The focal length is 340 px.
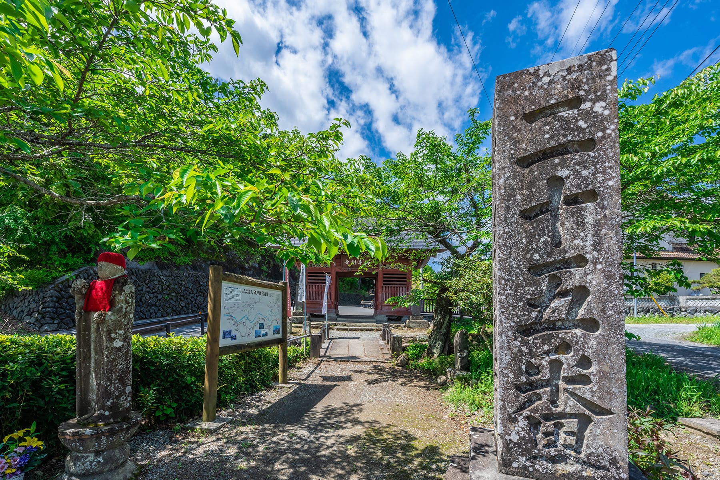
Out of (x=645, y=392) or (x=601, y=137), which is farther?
(x=645, y=392)

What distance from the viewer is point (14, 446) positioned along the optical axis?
3.01 metres

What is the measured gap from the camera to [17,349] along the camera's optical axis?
3.53 m

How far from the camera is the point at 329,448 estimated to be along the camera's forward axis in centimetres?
412

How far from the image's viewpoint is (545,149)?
7.68ft

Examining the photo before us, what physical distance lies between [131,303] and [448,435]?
418 cm

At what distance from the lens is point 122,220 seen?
954 cm

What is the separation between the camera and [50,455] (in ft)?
11.5

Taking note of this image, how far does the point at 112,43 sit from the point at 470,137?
23.0ft

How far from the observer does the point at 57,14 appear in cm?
191

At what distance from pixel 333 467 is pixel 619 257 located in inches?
133

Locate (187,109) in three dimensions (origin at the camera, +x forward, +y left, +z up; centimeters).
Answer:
(501, 251, 190)

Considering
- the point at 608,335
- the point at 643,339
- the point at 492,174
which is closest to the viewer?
the point at 608,335

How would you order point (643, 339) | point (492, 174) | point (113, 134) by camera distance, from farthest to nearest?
point (643, 339) > point (113, 134) > point (492, 174)

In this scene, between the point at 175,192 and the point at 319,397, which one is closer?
the point at 175,192

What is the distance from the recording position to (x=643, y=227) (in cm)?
466

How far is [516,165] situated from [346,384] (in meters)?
6.11

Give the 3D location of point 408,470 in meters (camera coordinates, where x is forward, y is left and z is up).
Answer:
(3.67, -0.51, -2.45)

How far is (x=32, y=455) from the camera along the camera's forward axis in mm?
3176

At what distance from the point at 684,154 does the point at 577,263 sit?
4.42 metres

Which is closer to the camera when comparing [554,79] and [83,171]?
[554,79]

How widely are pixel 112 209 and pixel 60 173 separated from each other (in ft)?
21.4

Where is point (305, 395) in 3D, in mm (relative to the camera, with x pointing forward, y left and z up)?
(6355, 1008, -2860)
